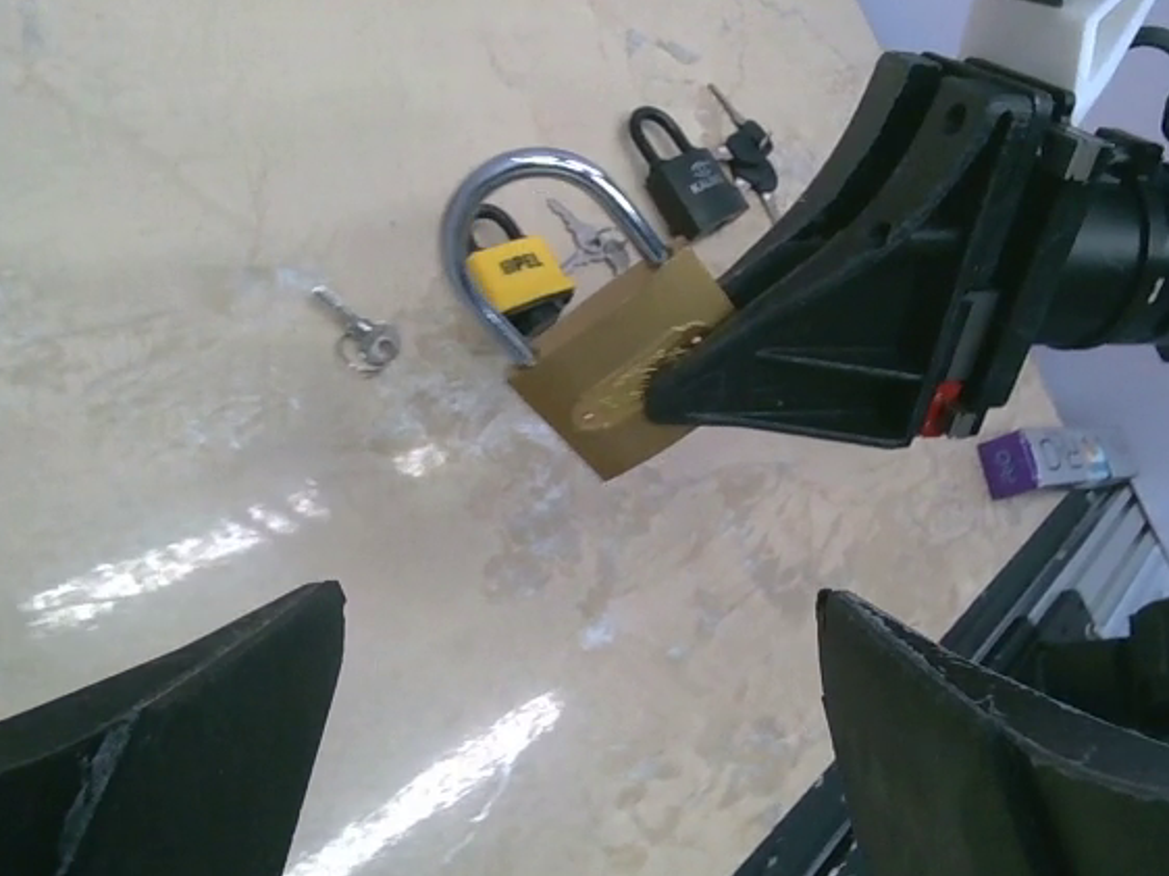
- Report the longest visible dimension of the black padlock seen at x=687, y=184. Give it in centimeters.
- It measures roughly 9.1 centimeters.
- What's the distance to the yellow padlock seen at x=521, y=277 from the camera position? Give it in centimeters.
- 39.0 centimeters.
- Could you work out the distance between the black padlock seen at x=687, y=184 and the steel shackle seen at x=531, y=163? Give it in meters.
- Roughly 0.300 meters.
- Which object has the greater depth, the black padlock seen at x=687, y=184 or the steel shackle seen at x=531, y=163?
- The black padlock is further.
